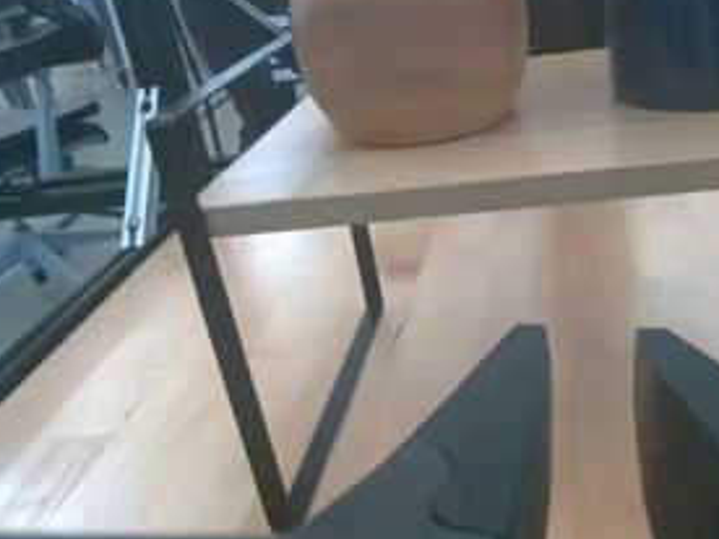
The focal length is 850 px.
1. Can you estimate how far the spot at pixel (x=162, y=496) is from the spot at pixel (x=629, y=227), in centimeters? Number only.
36.4
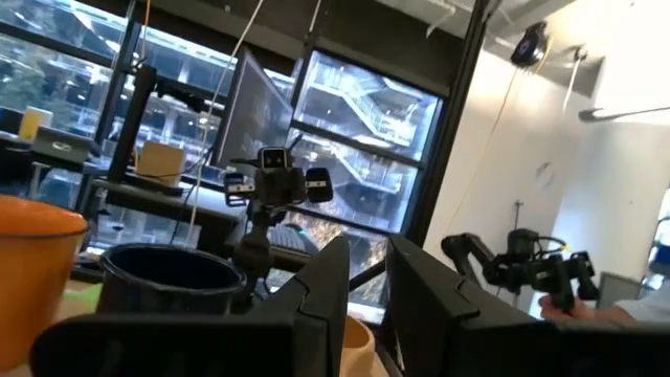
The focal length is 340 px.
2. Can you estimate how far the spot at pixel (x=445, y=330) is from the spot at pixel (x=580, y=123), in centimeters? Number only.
452.1
